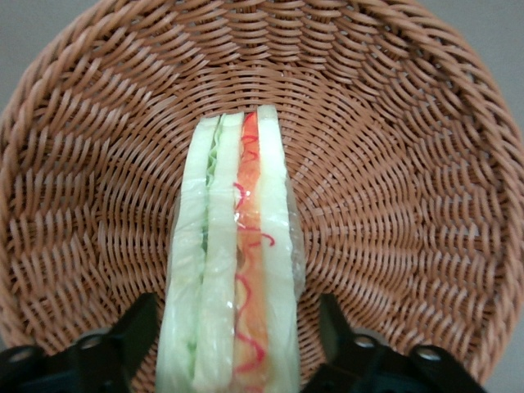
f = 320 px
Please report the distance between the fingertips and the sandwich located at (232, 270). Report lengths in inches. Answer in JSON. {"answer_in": 2.1}
